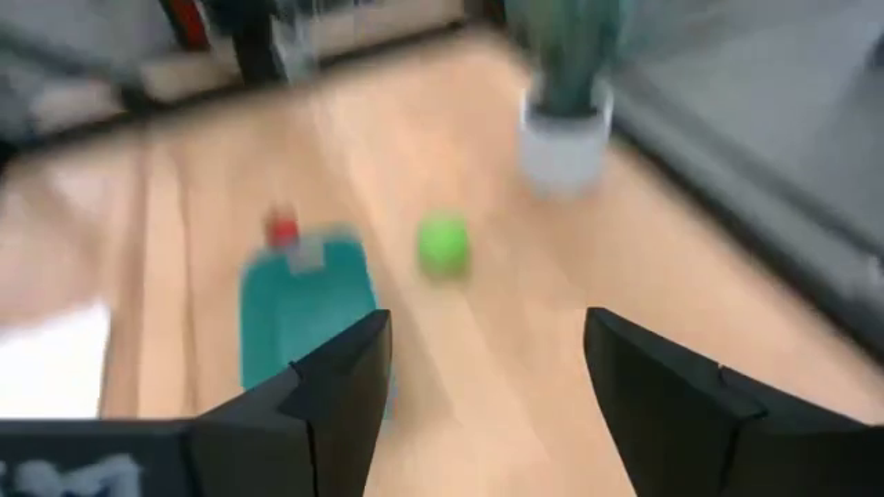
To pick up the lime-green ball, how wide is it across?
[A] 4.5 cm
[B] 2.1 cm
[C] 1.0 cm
[A] 4.5 cm
